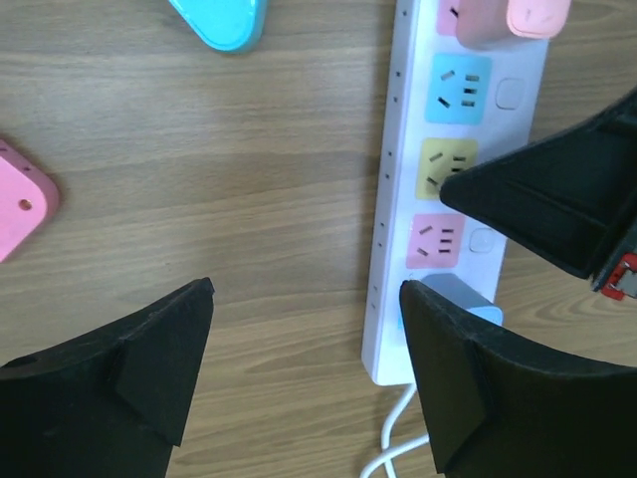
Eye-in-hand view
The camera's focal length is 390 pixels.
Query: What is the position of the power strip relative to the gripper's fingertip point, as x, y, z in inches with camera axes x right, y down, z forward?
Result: (3.2, -3.6, 2.2)
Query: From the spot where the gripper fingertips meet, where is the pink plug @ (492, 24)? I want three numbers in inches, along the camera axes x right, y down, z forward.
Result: (3.1, -4.4, 0.7)
